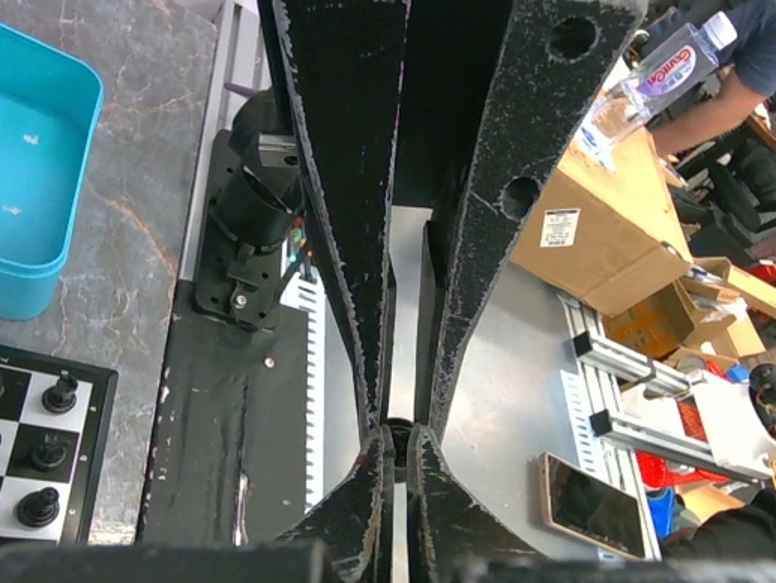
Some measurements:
Query: Hit the chessboard near <15, 421> sideways toward the farthest side edge of the frame. Which way is that, right or left?
Result: right
Query: If the chessboard near <15, 421> gets towed away from the middle of the image, which side goes first, right or left?
Result: left
Query: Within the frame, could more equal-width items be lined up side by side to the right of the blue tray near <8, 104> than to its left?
Result: yes
Query: Hand placement for shoving the black pawn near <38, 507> away from the gripper: left or right side of it, from the camera's view?
Result: right
